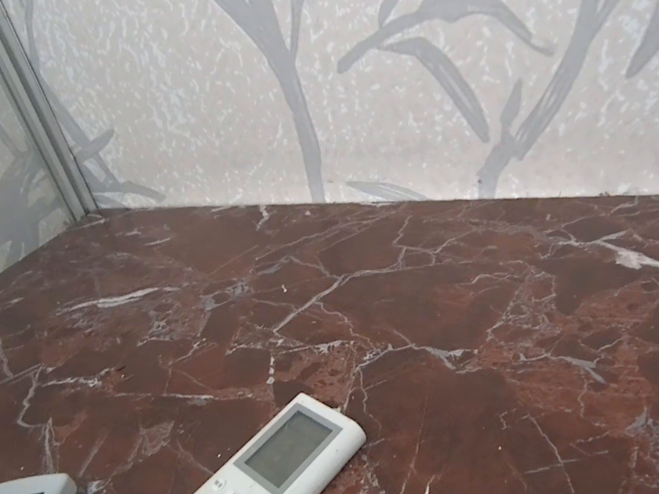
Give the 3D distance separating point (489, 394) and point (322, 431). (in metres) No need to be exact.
It comes to 0.10 m.
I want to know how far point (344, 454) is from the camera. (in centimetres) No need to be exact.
Approximately 28 cm.
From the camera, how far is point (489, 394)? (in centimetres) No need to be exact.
About 31 cm.
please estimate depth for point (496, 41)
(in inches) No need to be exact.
Looks like 19 in.
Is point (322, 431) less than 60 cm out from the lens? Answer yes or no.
yes
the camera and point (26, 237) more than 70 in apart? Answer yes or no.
no
